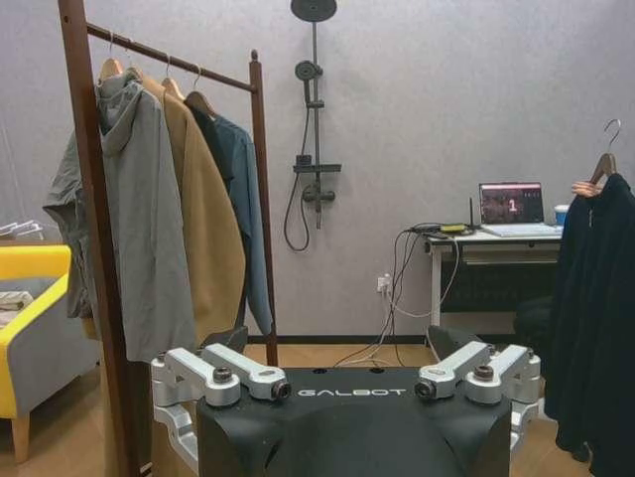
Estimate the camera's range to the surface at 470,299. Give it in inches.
85.9
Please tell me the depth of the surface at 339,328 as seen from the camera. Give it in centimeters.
247.0
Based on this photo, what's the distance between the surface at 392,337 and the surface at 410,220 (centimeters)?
73.9
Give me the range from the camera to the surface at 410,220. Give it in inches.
91.9
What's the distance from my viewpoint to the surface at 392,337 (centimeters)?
244.6
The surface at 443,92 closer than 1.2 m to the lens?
No
